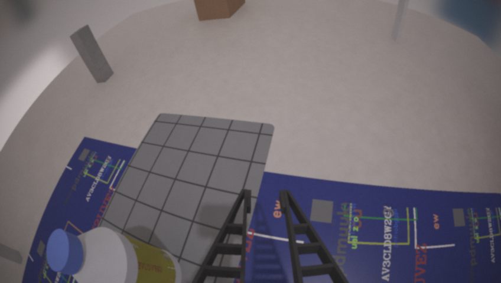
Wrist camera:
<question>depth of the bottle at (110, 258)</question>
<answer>103 mm.</answer>
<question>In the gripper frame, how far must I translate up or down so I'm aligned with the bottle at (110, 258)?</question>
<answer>37 mm down.</answer>
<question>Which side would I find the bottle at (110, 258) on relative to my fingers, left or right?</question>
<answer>Left.</answer>
